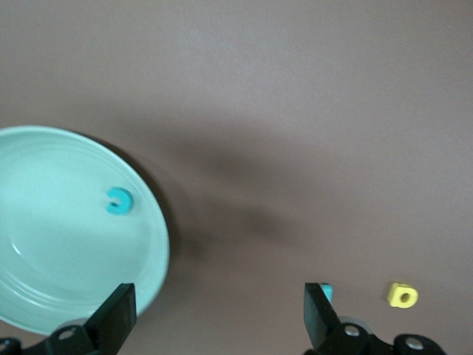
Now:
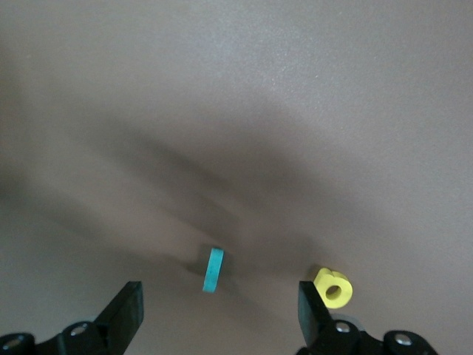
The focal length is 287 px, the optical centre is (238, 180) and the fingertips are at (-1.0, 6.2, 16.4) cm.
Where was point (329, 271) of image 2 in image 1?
[399, 284]
